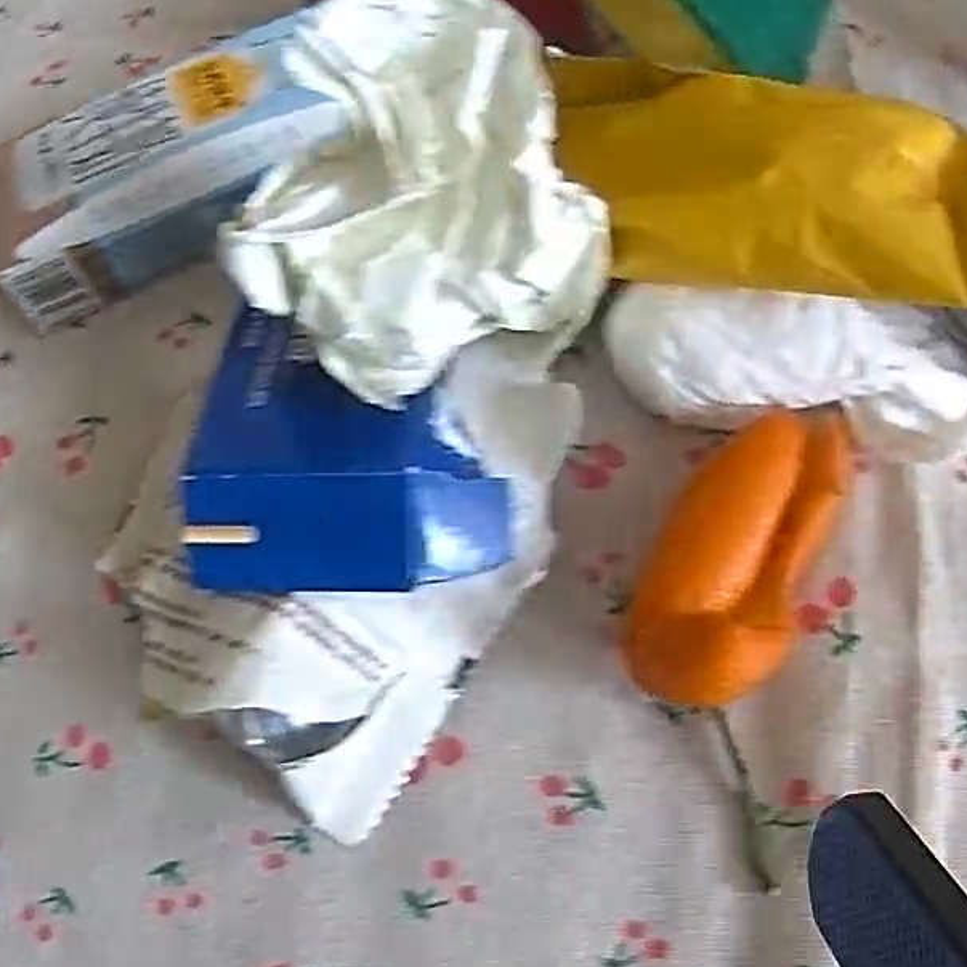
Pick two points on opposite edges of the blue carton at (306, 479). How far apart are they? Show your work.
Physical size ≈ 7.1 cm
Endpoints: (189, 436), (515, 556)
Size in pixels = √((515 − 189)² + (556 − 436)²) = 347 px
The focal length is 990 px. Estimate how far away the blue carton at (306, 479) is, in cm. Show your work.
Depth = focal length × physical size ÷ size in pixels = 990 × 7.1 ÷ 347 = 20.3 cm
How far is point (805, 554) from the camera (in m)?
0.194
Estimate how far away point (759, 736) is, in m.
0.191
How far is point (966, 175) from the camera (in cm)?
18.2
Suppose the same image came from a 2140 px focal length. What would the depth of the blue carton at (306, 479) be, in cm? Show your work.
Depth = focal length × physical size ÷ size in pixels = 2140 × 7.1 ÷ 347 = 43.8 cm
